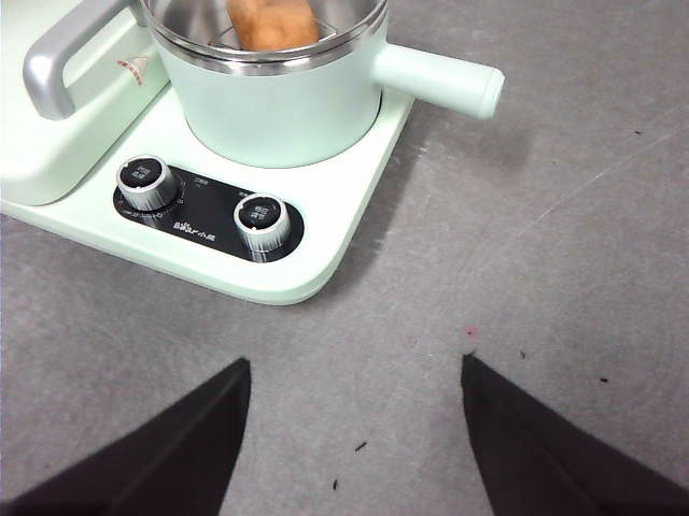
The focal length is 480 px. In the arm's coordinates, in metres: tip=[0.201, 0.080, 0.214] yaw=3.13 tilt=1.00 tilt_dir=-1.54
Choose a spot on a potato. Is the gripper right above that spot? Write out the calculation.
Potato: pixel (271, 22)
Going straight down, the gripper lands at: (373, 506)
Error right in the picture ≈ -0.057 m
Error up in the picture ≈ 0.250 m
Picture right, in the arm's axes = (cos(yaw), sin(yaw)) = (cos(3.13), sin(3.13)) = (-1.000, 0.012)
Picture up, in the arm's axes = (-sin(yaw), cos(yaw)) = (-0.012, -1.000)
Move = error right * picture right + error up * picture up = -0.057 * (-1.000, 0.012) + 0.250 * (-0.012, -1.000) = (0.054, -0.251) m
Target = tip + move = (0.201, 0.080) + (0.054, -0.251) = (0.255, -0.171) m
Length of the move = sqrt(0.054^2 + (-0.251)^2) = 0.257 m
Lined up (within 0.02 m)? 0.257 >= 0.02, so no
